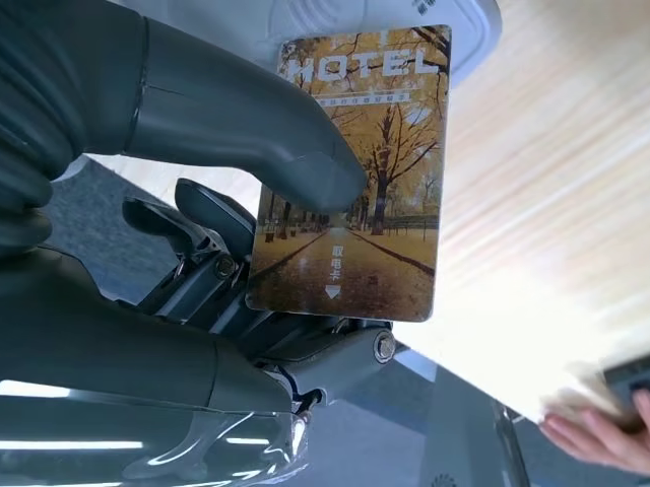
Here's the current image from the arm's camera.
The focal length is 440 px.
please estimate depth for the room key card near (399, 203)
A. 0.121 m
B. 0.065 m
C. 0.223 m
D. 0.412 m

A. 0.121 m

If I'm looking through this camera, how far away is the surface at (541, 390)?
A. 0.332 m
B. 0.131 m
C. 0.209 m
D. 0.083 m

A. 0.332 m

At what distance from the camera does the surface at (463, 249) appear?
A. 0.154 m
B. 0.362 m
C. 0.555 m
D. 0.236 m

D. 0.236 m

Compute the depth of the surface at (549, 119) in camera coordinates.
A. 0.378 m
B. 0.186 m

B. 0.186 m

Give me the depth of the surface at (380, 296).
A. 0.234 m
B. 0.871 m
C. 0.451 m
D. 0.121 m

D. 0.121 m

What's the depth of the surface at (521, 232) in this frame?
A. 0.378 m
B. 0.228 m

B. 0.228 m

